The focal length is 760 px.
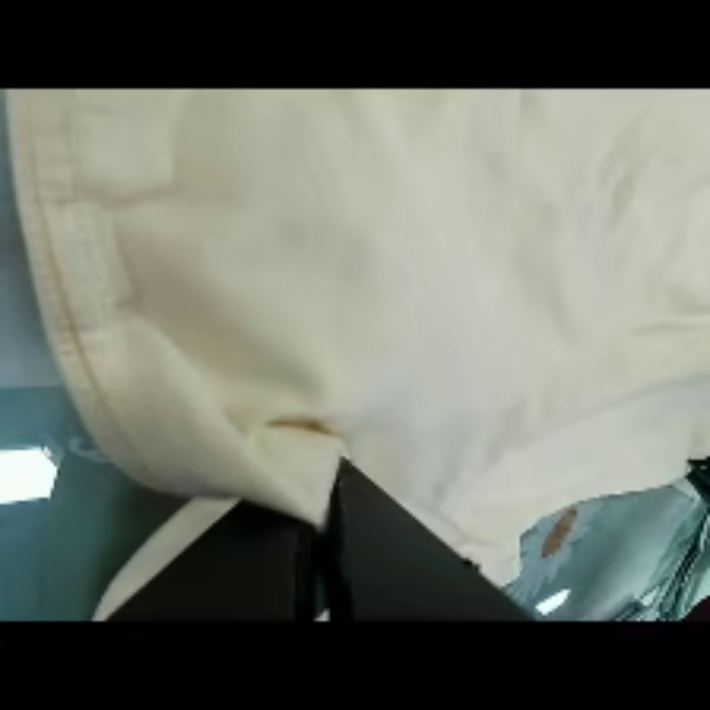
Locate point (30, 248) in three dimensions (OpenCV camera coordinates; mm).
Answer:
(-61, -24, 154)

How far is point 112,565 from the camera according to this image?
0.217 m

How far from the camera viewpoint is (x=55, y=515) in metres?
0.195

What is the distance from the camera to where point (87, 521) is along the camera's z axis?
204 millimetres

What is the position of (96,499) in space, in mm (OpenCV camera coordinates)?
(-62, 35, 202)

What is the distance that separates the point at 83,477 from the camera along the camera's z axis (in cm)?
19.6

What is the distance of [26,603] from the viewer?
20.2cm

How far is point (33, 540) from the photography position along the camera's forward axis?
194 millimetres

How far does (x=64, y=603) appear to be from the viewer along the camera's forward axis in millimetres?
212

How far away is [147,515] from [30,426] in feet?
0.169

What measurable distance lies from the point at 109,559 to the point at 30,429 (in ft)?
0.182

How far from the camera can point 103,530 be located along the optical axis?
8.22 inches

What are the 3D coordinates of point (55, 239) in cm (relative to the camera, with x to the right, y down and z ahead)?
(-5.6, -2.6, 15.5)

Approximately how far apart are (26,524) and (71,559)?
0.021 meters

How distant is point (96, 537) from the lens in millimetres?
209
